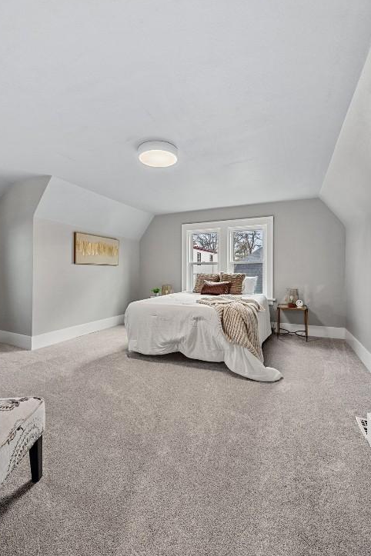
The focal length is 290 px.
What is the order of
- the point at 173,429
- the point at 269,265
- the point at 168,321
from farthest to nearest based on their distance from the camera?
the point at 269,265 > the point at 168,321 > the point at 173,429

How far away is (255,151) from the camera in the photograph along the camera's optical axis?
314 centimetres

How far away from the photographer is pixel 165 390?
280 cm

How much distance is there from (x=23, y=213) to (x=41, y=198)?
0.50 metres

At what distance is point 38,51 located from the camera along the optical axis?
1.73 m

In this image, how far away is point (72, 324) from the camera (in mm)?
4972

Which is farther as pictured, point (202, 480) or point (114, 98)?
point (114, 98)

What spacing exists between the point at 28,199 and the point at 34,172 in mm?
534

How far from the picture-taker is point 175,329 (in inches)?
143

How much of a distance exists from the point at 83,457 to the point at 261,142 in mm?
3099

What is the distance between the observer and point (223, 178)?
3.98m

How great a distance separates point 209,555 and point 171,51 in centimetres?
256

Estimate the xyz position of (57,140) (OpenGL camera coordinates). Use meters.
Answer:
(-1.31, 1.41, -2.90)

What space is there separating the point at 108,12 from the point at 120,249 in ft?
15.9

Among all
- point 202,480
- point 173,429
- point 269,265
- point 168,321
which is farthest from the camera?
point 269,265

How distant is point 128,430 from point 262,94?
2688 millimetres

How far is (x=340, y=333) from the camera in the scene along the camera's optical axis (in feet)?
15.8

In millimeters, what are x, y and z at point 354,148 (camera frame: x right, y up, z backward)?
(1605, 1230, -2694)

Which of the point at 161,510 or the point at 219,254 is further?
the point at 219,254

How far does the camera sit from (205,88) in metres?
2.05

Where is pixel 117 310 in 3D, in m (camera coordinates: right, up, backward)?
(-1.46, -0.69, -6.13)

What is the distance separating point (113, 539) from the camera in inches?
49.2

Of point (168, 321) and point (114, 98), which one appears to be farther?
point (168, 321)
